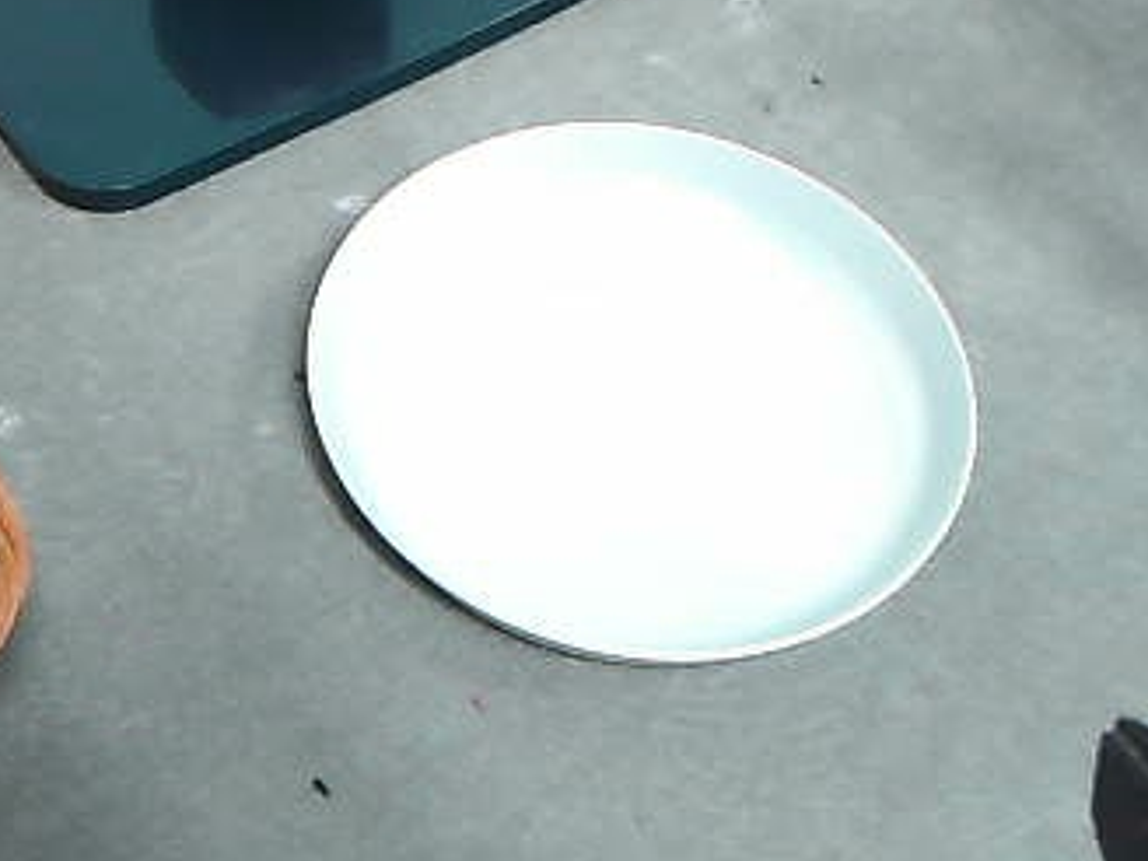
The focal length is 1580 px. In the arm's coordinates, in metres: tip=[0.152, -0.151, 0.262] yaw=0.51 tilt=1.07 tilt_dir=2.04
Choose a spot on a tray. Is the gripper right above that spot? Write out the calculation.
Tray: at (75, 43)
Where the gripper would land: below the image
Error right in the image ≈ -0.130 m
Error up in the image ≈ 0.364 m
Image right, in the arm's axes = (cos(yaw), sin(yaw)) = (cos(0.51), sin(0.51)) = (0.873, 0.488)
Image up, in the arm's axes = (-sin(yaw), cos(yaw)) = (-0.488, 0.873)
Move = error right * image right + error up * image up = -0.130 * (0.873, 0.488) + 0.364 * (-0.488, 0.873) = (-0.291, 0.254) m
Target = tip + move = (0.152, -0.151) + (-0.291, 0.254) = (-0.139, 0.103) m
Length of the move = sqrt((-0.291)^2 + 0.254^2) = 0.386 m
Lined up (within 0.02 m)? 0.386 >= 0.02, so no
